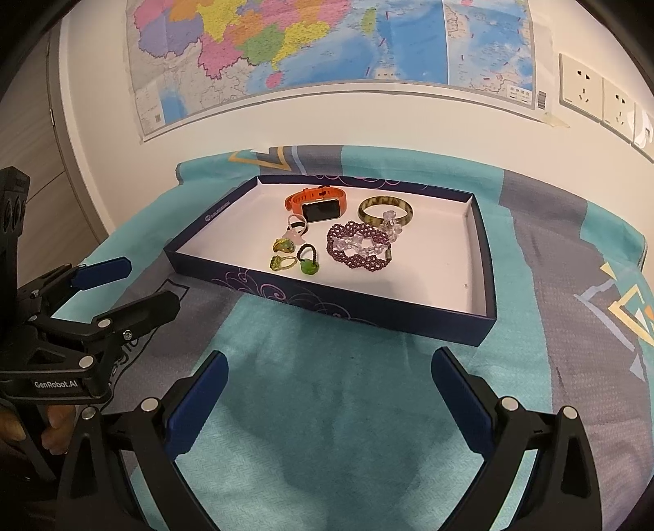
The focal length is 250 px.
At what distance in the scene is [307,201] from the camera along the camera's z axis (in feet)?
0.857

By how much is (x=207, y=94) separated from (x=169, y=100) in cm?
14.2

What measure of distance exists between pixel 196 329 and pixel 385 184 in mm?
255

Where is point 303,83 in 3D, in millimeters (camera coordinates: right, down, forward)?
(-41, -322, 309)

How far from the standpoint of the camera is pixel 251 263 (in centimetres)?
23.4

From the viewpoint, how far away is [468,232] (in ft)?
0.784

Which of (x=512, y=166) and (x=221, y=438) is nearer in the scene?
(x=221, y=438)

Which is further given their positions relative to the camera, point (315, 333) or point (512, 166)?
point (512, 166)

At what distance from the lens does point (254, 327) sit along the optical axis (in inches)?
7.14

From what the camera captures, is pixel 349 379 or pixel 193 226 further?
pixel 193 226

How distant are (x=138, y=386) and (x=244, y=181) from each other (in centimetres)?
37.1

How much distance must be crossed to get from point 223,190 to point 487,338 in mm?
452

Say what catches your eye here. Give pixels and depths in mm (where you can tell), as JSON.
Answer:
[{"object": "shallow dark blue box", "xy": [327, 302], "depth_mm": 170}, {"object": "green ring", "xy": [280, 263]}, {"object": "orange smartwatch", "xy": [316, 204], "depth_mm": 259}, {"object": "mottled bangle", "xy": [386, 200]}, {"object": "purple bead bracelet", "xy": [348, 257]}]

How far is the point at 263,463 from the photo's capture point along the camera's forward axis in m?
0.110

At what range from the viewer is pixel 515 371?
0.414 feet

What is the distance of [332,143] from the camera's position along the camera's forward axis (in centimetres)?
37.2

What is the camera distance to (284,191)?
1.089 ft

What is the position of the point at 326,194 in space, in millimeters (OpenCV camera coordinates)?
(-3, -113, 308)
